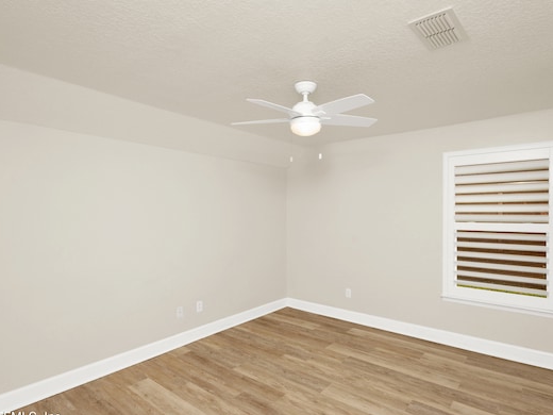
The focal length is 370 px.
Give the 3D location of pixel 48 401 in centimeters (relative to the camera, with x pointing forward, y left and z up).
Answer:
(306, 186, -158)

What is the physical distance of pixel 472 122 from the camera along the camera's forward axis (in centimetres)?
400

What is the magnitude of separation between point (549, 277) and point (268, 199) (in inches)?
135

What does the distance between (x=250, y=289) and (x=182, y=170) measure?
1918 mm

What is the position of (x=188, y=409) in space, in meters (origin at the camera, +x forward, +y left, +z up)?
(2.94, 0.69, -1.59)

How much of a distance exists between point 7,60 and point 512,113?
430 centimetres

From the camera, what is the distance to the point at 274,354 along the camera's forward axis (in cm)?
392

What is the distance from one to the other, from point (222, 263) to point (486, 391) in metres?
3.09

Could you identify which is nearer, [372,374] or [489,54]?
[489,54]

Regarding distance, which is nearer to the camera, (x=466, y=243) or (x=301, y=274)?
(x=466, y=243)

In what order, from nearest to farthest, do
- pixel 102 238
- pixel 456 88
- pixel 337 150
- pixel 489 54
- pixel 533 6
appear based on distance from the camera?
pixel 533 6, pixel 489 54, pixel 456 88, pixel 102 238, pixel 337 150

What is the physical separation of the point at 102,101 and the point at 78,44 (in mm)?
898

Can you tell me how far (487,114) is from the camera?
12.2 ft

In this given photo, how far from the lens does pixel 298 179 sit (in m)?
5.59

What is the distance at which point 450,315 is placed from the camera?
13.6 feet

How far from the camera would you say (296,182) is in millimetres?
5615

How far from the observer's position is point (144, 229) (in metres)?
3.91

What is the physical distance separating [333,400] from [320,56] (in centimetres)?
265

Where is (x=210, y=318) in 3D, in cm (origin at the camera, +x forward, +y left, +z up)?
(455, 81, -136)

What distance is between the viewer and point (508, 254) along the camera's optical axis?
3800 millimetres

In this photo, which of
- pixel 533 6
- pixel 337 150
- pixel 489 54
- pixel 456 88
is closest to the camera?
pixel 533 6

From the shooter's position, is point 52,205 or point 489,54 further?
point 52,205

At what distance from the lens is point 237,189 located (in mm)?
4951
